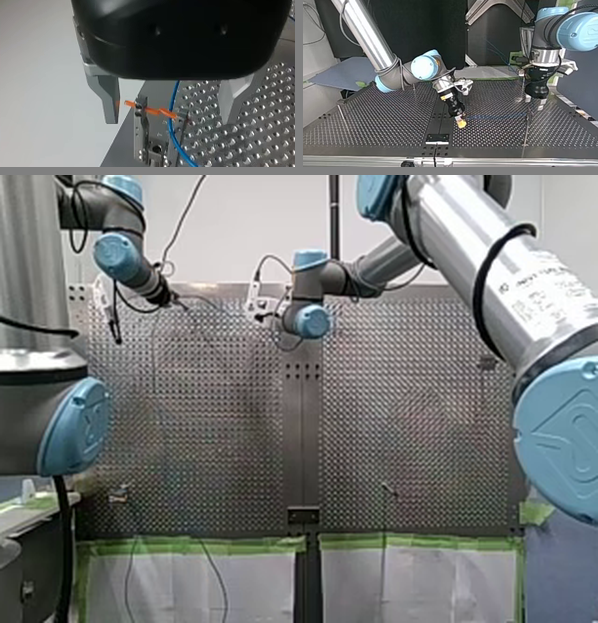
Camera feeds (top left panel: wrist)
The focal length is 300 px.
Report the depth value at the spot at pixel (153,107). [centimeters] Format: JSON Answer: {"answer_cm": 39.0}
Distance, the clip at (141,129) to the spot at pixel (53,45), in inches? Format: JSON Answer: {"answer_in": 52.5}
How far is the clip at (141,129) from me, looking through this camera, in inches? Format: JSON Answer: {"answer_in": 7.3}
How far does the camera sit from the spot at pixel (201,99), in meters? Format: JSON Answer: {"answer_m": 0.401}
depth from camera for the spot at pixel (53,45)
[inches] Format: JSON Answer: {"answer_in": 56.1}
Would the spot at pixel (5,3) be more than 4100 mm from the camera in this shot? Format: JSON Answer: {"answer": false}
